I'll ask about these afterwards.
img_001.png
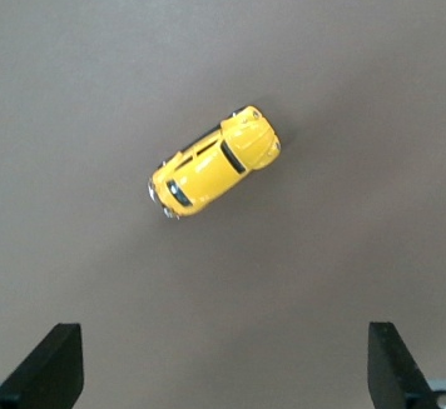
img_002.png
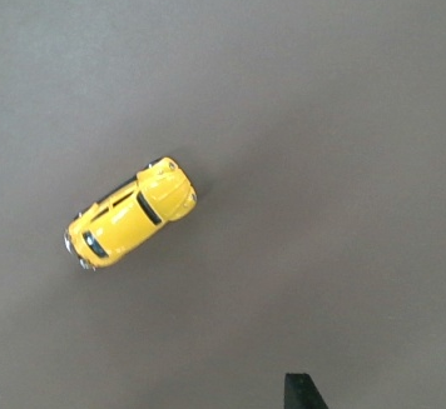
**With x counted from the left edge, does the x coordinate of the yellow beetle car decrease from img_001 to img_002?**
yes

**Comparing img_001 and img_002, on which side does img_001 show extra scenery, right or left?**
left

